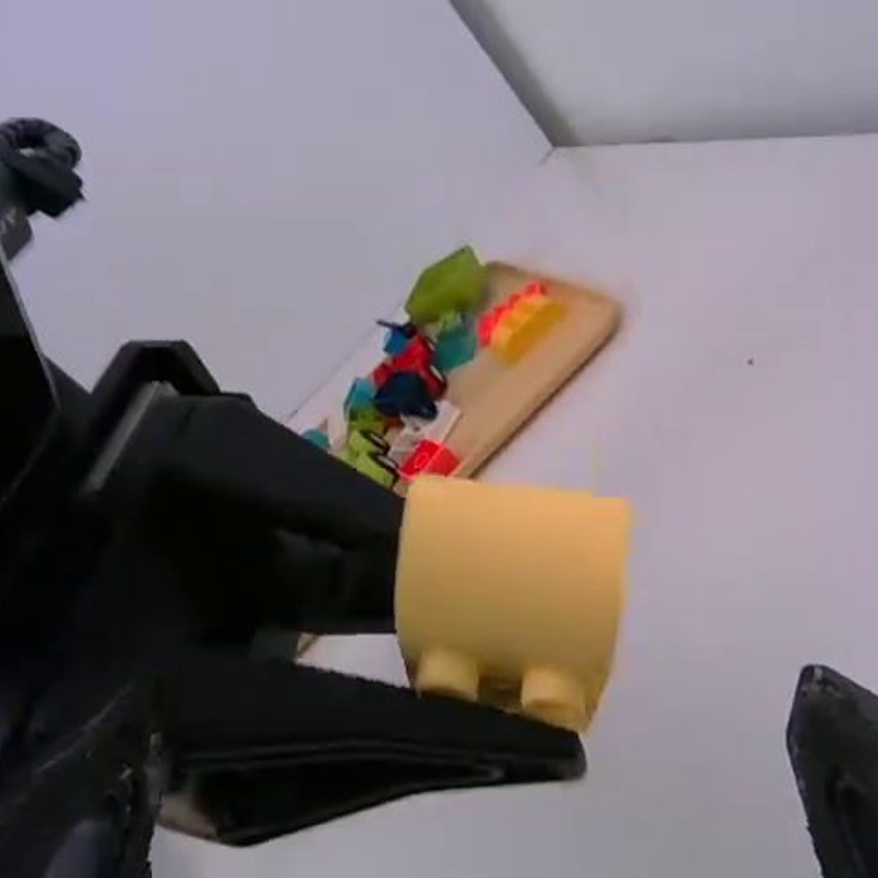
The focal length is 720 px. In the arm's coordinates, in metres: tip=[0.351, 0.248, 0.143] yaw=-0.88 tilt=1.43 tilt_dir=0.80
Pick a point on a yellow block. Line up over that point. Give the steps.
Yellow block: at (507, 571)
Spot straight below the gripper: (562, 769)
Error right in the picture ≈ 0.010 m (as if seen from straight overhead; perspective puts the point's pixel left of the landing spot)
Error up in the picture ≈ 0.015 m
Picture right, in the arm's axes = (cos(yaw), sin(yaw)) = (cos(-0.88), sin(-0.88)) = (0.637, -0.771)
Picture up, in the arm's axes = (-sin(yaw), cos(yaw)) = (0.771, 0.637)
Move = error right * picture right + error up * picture up = 0.010 * (0.637, -0.771) + 0.015 * (0.771, 0.637) = (0.018, 0.002) m
Target = tip + move = (0.351, 0.248) + (0.018, 0.002) = (0.369, 0.250) m
Length of the move = sqrt(0.018^2 + 0.002^2) = 0.018 m
Already lined up (within 0.02 m)? 0.018 < 0.02, so yes
